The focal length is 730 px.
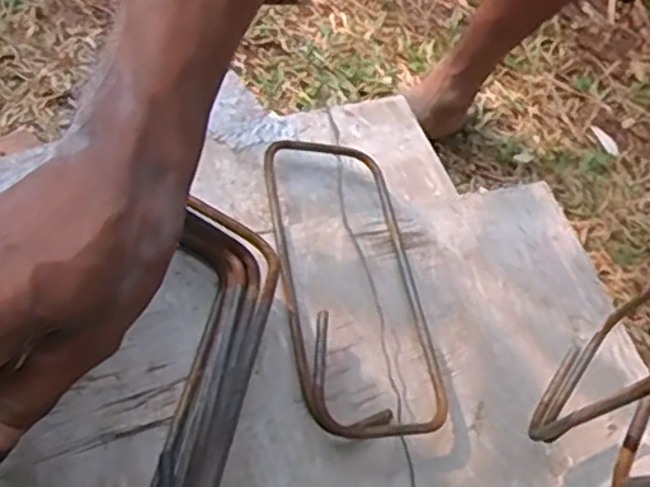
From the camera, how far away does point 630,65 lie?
106.2 cm

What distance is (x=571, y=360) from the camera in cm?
56.5

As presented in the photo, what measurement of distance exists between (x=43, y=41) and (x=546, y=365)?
667 mm

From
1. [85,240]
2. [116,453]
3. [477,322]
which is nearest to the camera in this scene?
[85,240]

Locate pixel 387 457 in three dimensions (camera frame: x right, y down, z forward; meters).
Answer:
(0.044, 0.152, 0.521)

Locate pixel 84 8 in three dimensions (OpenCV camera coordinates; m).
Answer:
(-0.300, -0.293, 0.896)

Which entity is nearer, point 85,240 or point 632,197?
point 85,240

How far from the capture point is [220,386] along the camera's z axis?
412 mm

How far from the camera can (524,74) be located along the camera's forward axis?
3.302ft

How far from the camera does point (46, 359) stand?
275mm

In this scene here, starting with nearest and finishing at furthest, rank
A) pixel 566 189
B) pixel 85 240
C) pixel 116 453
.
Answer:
pixel 85 240, pixel 116 453, pixel 566 189

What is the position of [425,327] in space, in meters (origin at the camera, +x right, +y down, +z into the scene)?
(0.079, 0.066, 0.577)

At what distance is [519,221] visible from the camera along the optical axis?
0.70 m

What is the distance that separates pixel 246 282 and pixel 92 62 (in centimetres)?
50.7

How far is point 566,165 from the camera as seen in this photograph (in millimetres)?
909

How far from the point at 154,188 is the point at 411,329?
1.121 feet

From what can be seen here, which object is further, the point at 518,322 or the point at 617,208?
the point at 617,208

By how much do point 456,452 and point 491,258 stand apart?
0.18 metres

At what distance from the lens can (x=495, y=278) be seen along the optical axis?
0.65 m

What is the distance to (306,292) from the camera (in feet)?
1.77

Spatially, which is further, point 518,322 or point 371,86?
point 371,86

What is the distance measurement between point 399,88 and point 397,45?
3.04 inches

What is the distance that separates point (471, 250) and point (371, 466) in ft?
0.73
